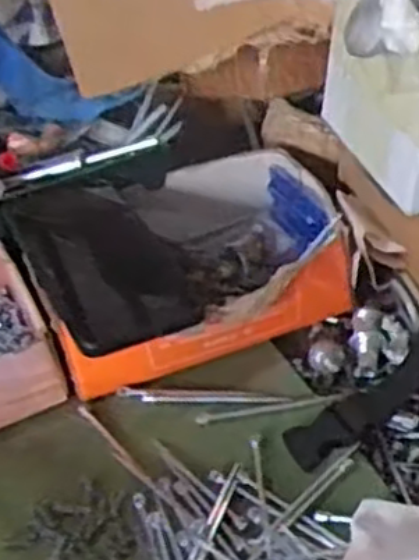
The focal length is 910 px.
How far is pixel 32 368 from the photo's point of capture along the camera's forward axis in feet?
1.831

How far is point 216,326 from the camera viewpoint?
0.559 meters

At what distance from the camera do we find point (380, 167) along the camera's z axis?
510 millimetres

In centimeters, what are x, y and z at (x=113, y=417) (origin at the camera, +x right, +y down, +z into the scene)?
(-5.8, 8.4, 56.5)

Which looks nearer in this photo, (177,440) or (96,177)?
(177,440)

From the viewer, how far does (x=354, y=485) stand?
1.596 ft

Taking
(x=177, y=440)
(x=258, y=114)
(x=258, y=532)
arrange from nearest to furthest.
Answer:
(x=258, y=532)
(x=177, y=440)
(x=258, y=114)

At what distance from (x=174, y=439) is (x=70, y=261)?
0.471ft

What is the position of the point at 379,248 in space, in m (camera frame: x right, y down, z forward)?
(0.106, -0.020, 0.565)

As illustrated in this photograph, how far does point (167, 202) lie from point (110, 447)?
8.09 inches

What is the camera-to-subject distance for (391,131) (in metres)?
0.484

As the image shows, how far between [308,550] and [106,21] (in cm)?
34.3

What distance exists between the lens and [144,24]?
573mm

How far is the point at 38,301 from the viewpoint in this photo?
0.579 meters

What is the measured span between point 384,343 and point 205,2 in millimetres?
242

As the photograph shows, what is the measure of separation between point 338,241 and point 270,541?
7.63 inches

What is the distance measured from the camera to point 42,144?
71.0cm

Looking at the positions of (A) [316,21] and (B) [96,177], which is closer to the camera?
(A) [316,21]

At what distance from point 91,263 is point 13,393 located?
0.099m

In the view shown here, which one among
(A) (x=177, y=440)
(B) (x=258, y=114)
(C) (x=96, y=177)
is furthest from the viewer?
(B) (x=258, y=114)

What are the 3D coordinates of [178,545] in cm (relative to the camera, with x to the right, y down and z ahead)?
(-1.6, 13.7, 47.2)

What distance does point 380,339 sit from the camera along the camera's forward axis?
0.561m
